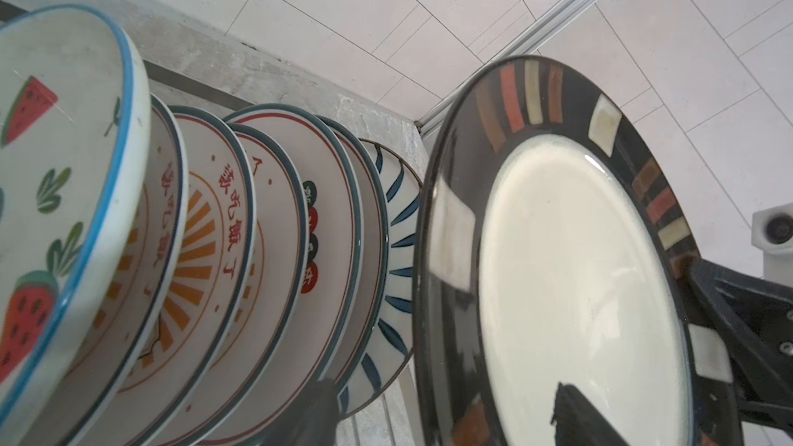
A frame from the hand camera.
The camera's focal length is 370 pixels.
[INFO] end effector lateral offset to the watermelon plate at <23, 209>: 6.4 inches left.
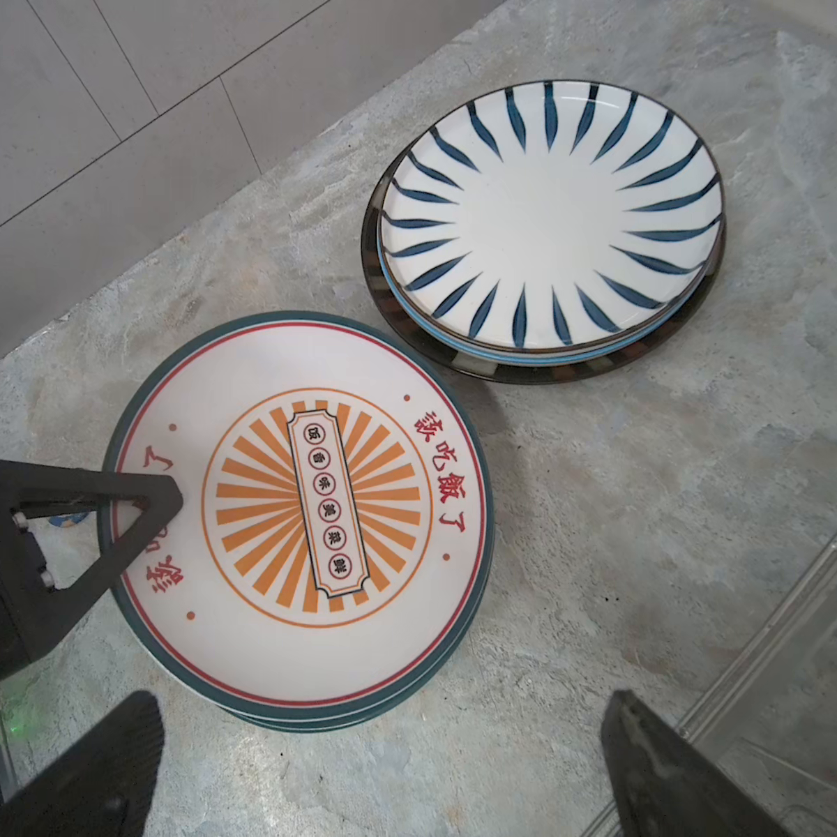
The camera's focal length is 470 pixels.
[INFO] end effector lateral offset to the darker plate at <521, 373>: 3.4 inches right.
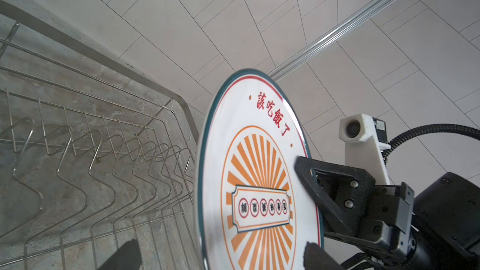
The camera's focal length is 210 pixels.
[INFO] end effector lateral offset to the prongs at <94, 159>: 7.3 inches left.
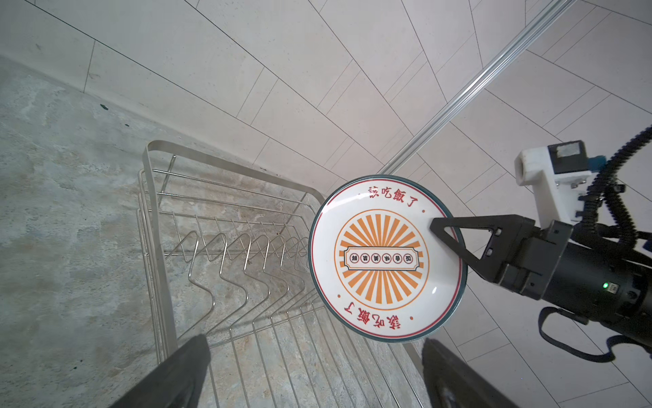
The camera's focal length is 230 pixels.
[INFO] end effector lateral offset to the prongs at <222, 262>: 5.1 inches left.
